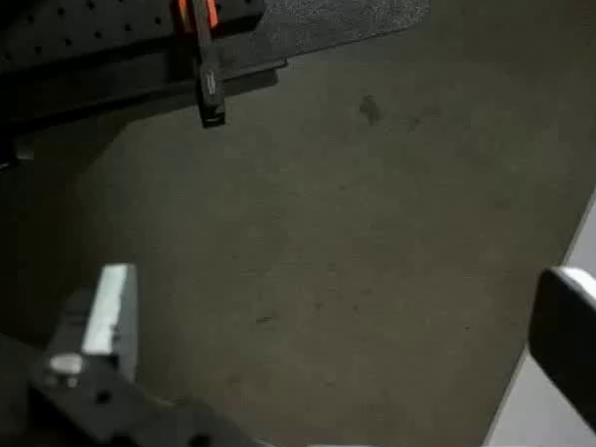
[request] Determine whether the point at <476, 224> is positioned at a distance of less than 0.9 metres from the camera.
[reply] no
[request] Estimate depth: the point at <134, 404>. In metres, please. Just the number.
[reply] 0.10
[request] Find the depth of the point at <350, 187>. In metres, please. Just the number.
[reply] 1.50
